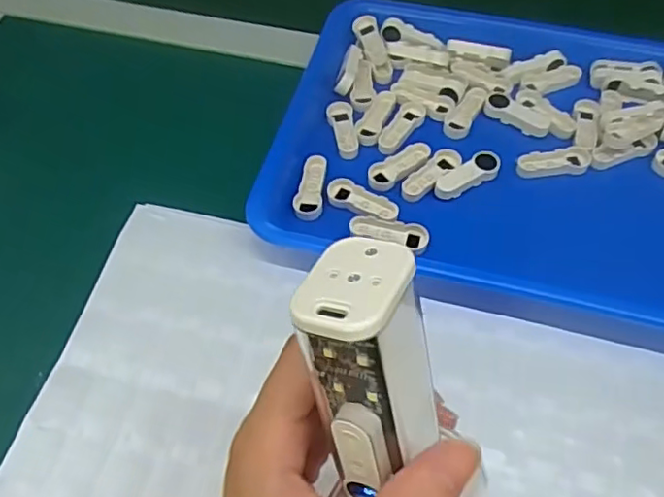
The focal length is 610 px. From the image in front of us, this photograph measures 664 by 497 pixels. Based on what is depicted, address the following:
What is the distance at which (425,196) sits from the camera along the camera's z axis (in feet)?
1.354

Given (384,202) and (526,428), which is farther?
(384,202)

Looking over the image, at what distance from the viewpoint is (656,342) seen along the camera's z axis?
1.188 ft

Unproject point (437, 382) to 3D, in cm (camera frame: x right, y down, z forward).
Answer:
(5.9, 7.5, 34.1)

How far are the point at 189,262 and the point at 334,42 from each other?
0.711 ft

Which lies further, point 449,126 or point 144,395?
point 449,126

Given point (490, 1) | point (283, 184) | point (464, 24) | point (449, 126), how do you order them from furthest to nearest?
point (490, 1), point (464, 24), point (449, 126), point (283, 184)

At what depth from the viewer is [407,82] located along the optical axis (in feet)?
1.523

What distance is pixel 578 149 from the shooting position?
16.82 inches

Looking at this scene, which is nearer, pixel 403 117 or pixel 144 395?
pixel 144 395

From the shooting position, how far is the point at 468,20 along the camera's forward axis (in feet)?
1.630

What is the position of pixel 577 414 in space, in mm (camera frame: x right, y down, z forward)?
(135, 91, 335)

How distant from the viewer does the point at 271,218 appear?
0.385 metres

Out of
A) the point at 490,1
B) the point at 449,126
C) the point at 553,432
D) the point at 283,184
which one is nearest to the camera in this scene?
the point at 553,432

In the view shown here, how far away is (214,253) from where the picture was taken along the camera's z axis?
15.16 inches

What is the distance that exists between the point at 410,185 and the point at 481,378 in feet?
0.454

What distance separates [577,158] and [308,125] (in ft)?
0.626

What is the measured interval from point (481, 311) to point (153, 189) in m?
0.377

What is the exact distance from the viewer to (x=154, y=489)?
0.326 meters

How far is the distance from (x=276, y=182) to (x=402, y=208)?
8.5cm

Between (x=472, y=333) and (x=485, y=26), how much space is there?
10.59 inches

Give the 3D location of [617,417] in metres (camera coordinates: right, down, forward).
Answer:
(0.157, 0.093, 0.334)

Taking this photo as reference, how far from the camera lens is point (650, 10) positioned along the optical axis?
81.2 centimetres
